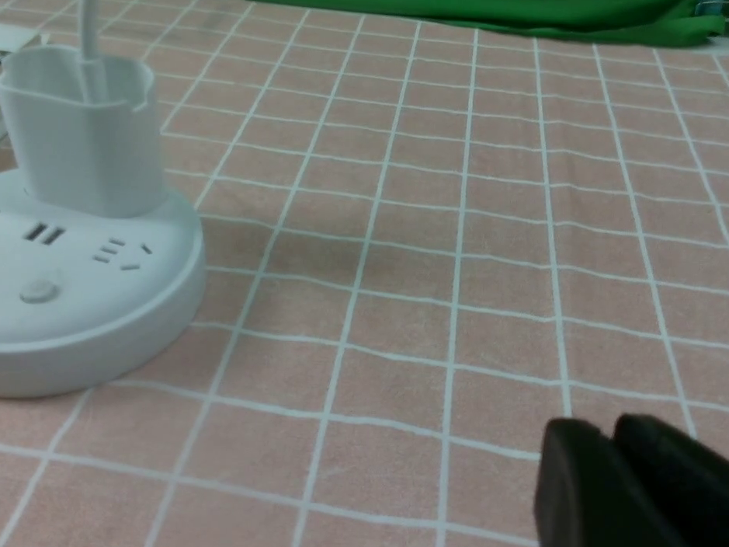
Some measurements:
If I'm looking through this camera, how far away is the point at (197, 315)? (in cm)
It's 32.2 centimeters away.

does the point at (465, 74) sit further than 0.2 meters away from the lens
yes

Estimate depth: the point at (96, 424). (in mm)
271 millimeters or so.

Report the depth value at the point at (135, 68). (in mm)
Depth: 308 millimeters.

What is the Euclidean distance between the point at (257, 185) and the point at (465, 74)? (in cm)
Close to 22.0 centimeters.

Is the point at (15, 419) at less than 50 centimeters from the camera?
yes

